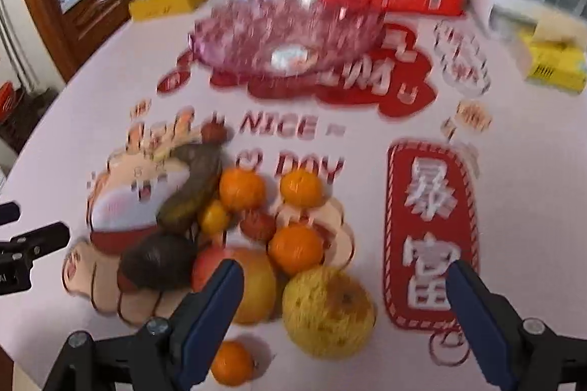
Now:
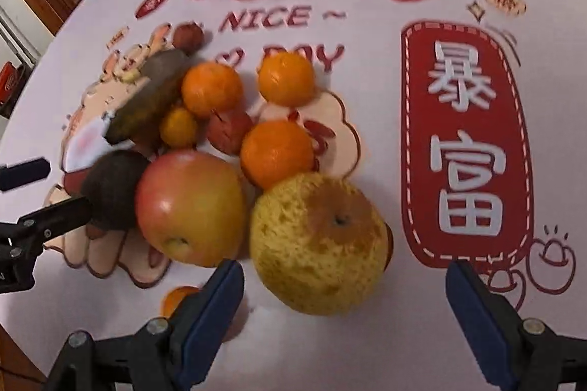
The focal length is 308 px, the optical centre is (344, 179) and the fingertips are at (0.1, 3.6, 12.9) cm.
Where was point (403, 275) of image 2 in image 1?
[384, 336]
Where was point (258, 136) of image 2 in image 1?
[285, 237]
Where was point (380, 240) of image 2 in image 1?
[370, 312]
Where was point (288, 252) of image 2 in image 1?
[316, 319]
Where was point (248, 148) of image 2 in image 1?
[276, 244]
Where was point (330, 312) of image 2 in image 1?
[338, 358]
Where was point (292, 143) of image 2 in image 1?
[310, 244]
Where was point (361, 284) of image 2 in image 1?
[358, 340]
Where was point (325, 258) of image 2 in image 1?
[339, 322]
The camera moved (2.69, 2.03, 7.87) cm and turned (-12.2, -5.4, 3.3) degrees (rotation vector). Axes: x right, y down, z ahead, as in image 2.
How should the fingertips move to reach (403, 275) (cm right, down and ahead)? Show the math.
In image 1: (384, 336)
Lens distortion: too large to triangulate
Depth ≈ 17.3 cm
Right of the camera ≈ 3.4 cm
Down from the camera ≈ 5.6 cm
Offset = (right, down, depth) - fingertips = (3.4, 5.6, 17.3) - (0.1, 3.6, 12.9) = (3.3, 2.0, 4.4) cm
Between the fingers? no
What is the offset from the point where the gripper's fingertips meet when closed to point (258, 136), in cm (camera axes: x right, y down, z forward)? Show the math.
In image 1: (285, 237)
Lens distortion: small
Corrected for the turn = (285, 237) rotated by (12.2, 5.4, -3.3) degrees = (317, 173)
Disparity in x = 317 - 258 = 59 px
Pixels from centre = 317 - 344 = -27 px
Depth = (focal length · move right - pixels from centre · move ahead) / disparity = (308 · 2.69 - (-27) · 7.87) / 59 = (828.52 - (-212.49)) / 59 = 1041.01 / 59 = 17.6 cm
Right of the camera ≈ -5.1 cm
Down from the camera ≈ -2.5 cm
Offset = (right, down, depth) - fingertips = (-5.1, -2.5, 17.6) - (0.1, 3.6, 12.9) = (-5.2, -6.1, 4.7) cm
Between the fingers? no
